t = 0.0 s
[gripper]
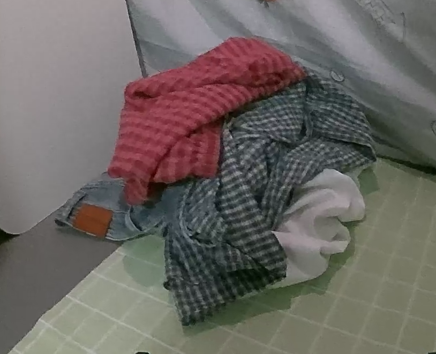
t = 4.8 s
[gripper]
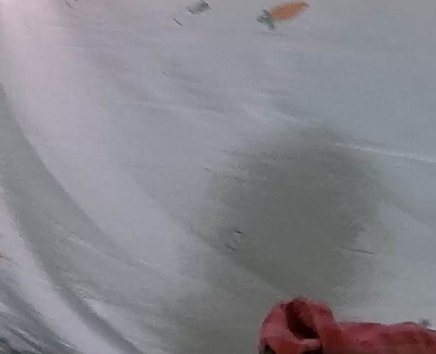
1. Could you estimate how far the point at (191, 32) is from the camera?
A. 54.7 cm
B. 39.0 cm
A. 54.7 cm
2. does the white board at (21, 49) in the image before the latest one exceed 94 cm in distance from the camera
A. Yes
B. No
B. No
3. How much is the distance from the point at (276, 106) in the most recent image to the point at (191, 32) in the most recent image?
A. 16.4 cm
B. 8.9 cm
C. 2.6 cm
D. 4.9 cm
A. 16.4 cm
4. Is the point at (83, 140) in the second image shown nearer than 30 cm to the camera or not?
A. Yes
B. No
B. No
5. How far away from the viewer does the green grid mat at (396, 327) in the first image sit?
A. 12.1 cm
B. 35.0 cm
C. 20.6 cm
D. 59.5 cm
B. 35.0 cm
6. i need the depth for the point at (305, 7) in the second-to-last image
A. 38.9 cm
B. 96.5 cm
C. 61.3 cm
C. 61.3 cm
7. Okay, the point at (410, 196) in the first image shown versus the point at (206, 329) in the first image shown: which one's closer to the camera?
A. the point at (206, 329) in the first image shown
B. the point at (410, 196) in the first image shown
A. the point at (206, 329) in the first image shown
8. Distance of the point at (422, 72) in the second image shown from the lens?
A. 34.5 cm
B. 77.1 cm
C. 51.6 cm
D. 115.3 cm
C. 51.6 cm
